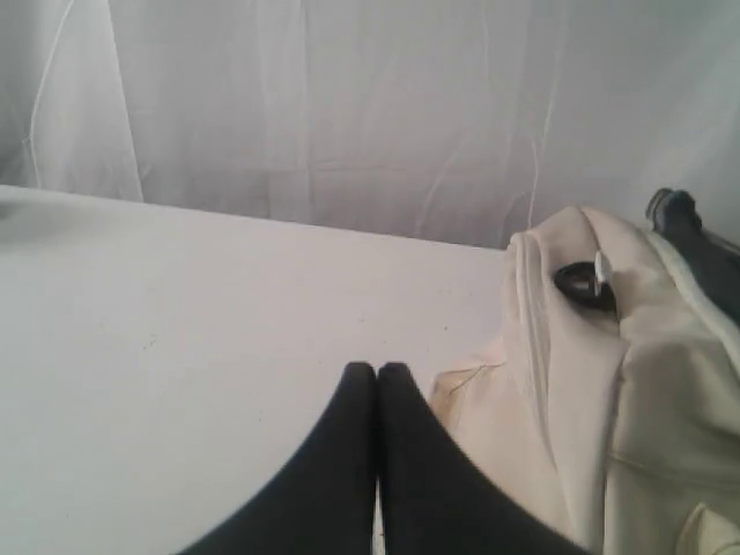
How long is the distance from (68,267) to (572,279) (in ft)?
1.791

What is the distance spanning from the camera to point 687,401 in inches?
8.88

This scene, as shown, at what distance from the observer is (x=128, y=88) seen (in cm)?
79.9

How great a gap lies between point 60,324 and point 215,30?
42.1 cm

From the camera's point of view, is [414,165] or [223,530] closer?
[223,530]

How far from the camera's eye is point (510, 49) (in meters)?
0.698

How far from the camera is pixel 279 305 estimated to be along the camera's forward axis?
57.5cm

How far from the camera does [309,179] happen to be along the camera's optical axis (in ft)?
2.672

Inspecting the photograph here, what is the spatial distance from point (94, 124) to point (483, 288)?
0.604m

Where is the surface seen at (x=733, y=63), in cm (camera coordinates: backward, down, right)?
(-67.1, -22.1, 42.6)

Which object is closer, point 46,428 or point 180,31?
point 46,428

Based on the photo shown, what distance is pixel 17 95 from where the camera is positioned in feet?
2.735

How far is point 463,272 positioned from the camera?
2.230 ft

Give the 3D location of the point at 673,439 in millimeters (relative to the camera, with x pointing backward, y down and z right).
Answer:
(-218, 71, 115)

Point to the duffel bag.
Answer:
(601, 382)

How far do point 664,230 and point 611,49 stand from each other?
338 mm

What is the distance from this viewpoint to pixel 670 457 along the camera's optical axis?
21.4 centimetres

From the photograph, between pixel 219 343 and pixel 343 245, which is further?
pixel 343 245
